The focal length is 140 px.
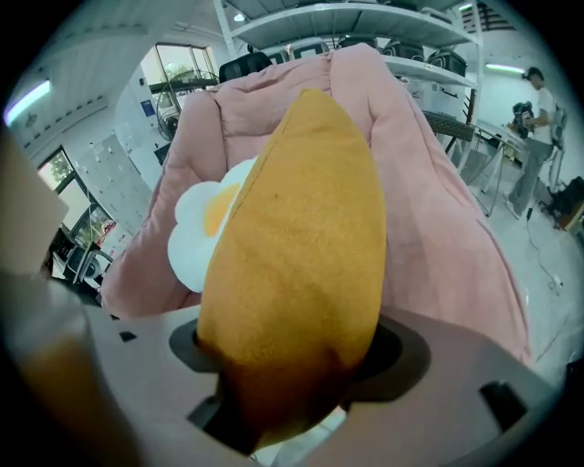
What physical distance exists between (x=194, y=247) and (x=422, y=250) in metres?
0.338

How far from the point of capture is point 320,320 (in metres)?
0.062

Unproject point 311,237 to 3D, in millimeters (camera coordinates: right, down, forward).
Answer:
(9, 3, 73)

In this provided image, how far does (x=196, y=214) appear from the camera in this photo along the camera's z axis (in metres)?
0.261

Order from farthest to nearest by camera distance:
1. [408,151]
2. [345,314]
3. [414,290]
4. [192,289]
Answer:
[192,289], [408,151], [414,290], [345,314]

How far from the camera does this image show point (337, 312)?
6.4cm

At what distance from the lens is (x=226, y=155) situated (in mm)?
389

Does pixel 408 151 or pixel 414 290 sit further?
pixel 408 151

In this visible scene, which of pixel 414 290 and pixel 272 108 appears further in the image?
pixel 272 108

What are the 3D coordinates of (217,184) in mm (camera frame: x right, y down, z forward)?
(-201, -125, 318)

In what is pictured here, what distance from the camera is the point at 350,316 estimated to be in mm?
63

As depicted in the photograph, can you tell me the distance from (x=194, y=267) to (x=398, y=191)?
13.30 inches

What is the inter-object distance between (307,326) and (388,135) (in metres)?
0.289

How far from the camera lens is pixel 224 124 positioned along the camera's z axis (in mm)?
355

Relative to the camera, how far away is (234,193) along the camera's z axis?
0.807 ft

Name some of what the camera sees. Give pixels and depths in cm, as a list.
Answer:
- flower pillow (205,227): 24.3 cm

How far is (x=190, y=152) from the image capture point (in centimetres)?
31.7

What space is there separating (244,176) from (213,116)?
1.025 feet
